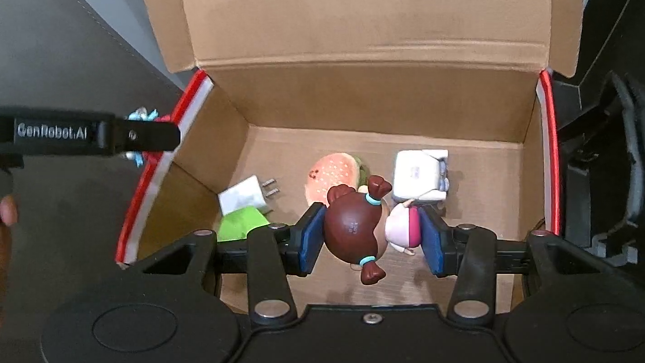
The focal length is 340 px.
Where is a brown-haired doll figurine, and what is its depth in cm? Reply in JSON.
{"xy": [357, 230], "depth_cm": 11.7}
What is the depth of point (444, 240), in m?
0.098
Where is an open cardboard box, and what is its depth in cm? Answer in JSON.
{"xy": [362, 102], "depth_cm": 28.1}
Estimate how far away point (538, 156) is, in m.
0.209
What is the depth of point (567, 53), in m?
0.174
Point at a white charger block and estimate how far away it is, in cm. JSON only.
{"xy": [242, 195], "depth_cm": 29.9}
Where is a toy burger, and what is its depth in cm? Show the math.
Position in the image: (333, 172)
Endpoints: (305, 191), (362, 162)
Span in pixels = √((362 - 305)² + (191 - 162)²) = 64 px
Real span ≈ 5.5 cm
Depth = focal length · real span / span in pixels = 340 · 5.5 / 64 = 29.2 cm
